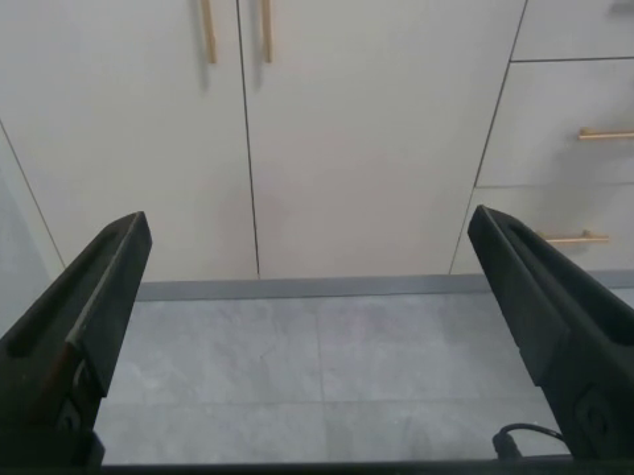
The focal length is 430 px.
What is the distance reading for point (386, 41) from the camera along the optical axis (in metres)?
0.66

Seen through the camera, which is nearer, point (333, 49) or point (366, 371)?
point (333, 49)

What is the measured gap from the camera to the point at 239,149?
2.426 feet

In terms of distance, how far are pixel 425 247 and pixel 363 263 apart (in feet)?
0.44

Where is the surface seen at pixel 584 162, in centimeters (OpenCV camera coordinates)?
(49.2, -13.8, 83.5)

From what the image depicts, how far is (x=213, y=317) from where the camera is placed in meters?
0.98

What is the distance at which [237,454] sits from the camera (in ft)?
2.41

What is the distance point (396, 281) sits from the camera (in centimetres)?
104.9

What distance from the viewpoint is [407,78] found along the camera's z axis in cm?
69.6

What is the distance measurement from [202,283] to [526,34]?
2.555 ft

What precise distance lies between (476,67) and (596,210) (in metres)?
0.44

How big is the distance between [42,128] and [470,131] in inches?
28.47

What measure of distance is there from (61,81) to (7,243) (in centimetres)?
30.2

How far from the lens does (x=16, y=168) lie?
703 millimetres

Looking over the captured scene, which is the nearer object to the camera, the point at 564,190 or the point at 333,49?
the point at 333,49

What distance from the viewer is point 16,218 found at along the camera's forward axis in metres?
0.74

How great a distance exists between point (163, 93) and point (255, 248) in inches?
14.02

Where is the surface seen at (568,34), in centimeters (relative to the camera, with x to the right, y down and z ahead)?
(37.9, -30.7, 68.3)

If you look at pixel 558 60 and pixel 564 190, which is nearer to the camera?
pixel 558 60

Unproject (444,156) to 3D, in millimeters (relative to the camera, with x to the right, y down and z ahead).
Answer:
(225, -145, 791)

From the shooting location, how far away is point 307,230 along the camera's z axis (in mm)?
867
